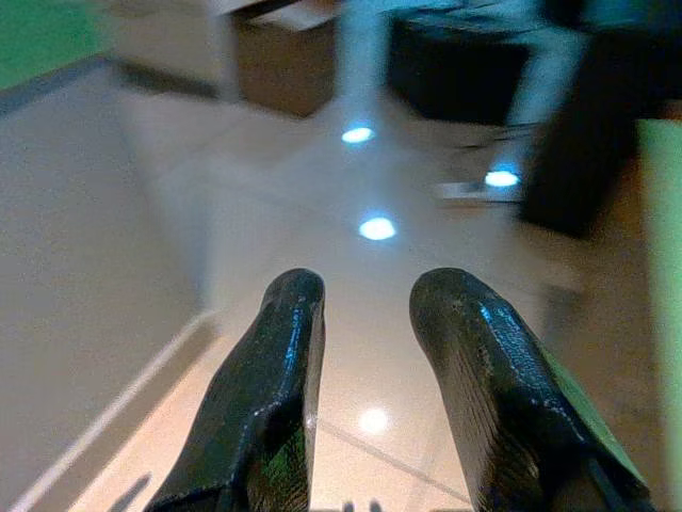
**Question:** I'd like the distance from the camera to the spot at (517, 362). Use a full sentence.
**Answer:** In camera coordinates, the spot at (517, 362) has a depth of 0.064 m.

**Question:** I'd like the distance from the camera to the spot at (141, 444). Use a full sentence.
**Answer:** In camera coordinates, the spot at (141, 444) has a depth of 0.777 m.

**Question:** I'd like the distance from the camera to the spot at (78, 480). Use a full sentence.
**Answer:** In camera coordinates, the spot at (78, 480) has a depth of 0.711 m.

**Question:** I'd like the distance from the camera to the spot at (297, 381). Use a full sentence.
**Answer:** In camera coordinates, the spot at (297, 381) has a depth of 0.063 m.

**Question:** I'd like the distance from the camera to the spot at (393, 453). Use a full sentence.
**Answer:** In camera coordinates, the spot at (393, 453) has a depth of 0.784 m.

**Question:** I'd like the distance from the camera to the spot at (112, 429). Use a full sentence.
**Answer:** In camera coordinates, the spot at (112, 429) has a depth of 0.743 m.

